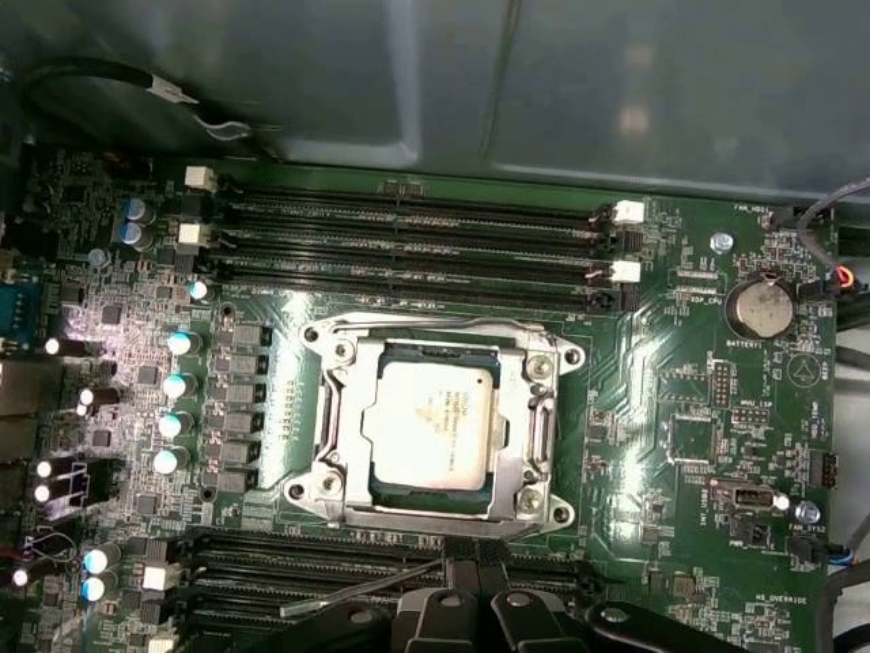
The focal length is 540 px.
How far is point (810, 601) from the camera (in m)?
0.19
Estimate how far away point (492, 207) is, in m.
0.19
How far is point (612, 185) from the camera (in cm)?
19.6
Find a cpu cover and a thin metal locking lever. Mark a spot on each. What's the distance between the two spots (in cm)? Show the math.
Cpu cover: at (538, 431), depth ≈ 18.6 cm
Thin metal locking lever: at (360, 591), depth ≈ 17.9 cm
Gap in the image plane ≈ 8.0 cm
Depth gap = 18.6 - 17.9 = 0.7 cm
Distance = sqrt(gap in the image plane^2 + depth gap^2) = sqrt(8.0^2 + 0.7^2) = 8.0 cm
